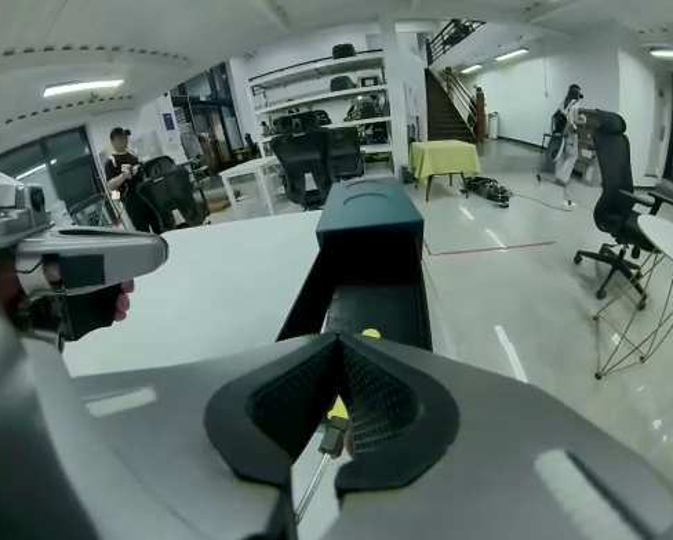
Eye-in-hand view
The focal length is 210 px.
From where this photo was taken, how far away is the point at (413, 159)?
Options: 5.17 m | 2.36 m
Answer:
2.36 m
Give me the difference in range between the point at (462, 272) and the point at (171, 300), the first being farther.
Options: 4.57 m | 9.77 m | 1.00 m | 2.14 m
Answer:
1.00 m
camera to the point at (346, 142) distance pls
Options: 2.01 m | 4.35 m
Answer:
2.01 m
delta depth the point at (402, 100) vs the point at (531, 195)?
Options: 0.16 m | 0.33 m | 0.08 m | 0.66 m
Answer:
0.33 m
